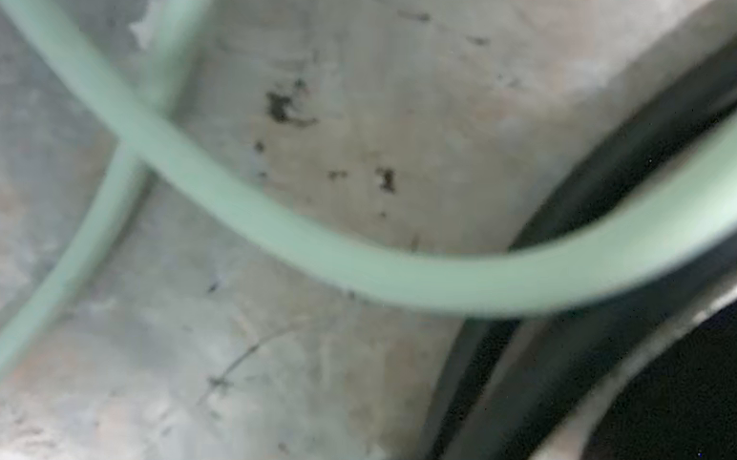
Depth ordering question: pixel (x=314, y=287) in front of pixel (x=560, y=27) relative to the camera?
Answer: No.
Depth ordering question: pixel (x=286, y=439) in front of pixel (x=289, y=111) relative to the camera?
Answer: No.
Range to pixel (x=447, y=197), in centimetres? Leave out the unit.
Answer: 7.8
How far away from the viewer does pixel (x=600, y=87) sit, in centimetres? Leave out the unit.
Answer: 6.7
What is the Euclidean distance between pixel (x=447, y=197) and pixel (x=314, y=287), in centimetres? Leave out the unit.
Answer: 2.1
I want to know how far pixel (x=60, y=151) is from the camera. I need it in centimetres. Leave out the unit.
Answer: 8.6
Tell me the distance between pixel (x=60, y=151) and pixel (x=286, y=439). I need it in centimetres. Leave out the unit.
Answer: 4.7
